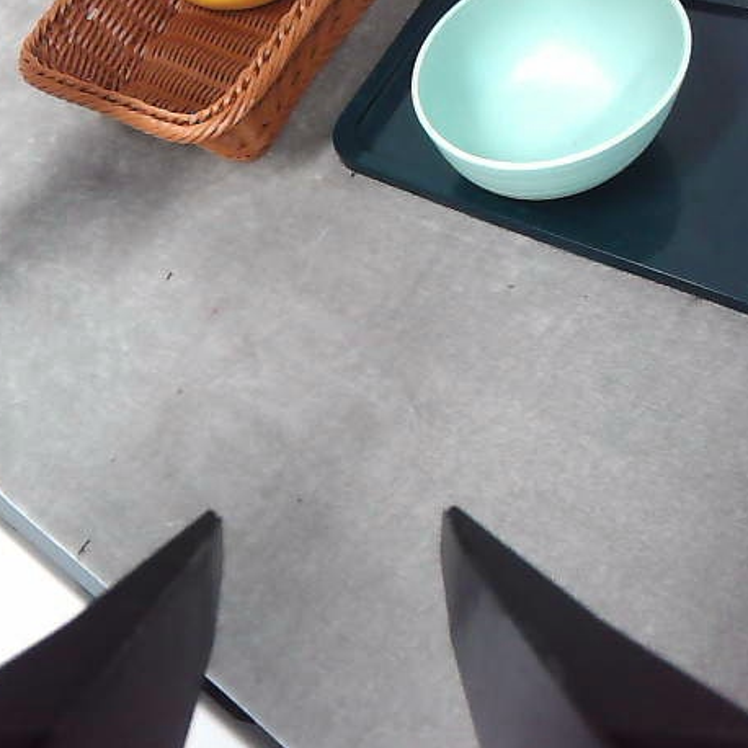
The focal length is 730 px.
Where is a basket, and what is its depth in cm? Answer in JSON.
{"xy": [200, 67], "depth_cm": 48.9}
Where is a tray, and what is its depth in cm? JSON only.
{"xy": [739, 214], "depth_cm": 32.8}
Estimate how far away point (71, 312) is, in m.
0.447
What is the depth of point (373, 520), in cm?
33.1
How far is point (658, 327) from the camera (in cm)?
32.3
